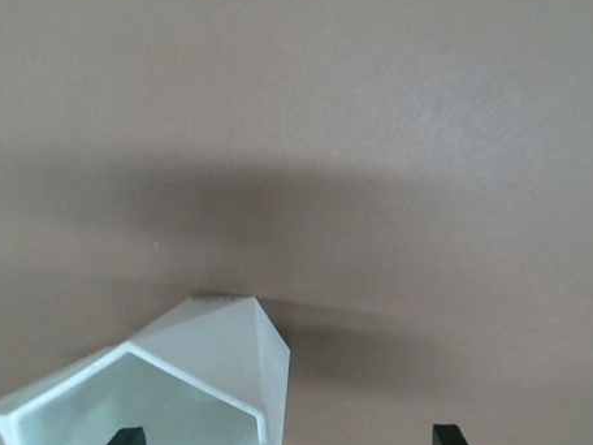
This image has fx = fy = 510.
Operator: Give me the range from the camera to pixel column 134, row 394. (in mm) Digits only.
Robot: 215
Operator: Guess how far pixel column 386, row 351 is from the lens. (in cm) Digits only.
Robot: 23.4
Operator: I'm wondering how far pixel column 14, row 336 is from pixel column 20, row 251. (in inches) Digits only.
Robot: 1.7
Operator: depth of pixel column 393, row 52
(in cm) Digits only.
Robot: 21.8
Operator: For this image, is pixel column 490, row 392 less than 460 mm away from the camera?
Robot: yep
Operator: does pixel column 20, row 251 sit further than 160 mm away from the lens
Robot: yep
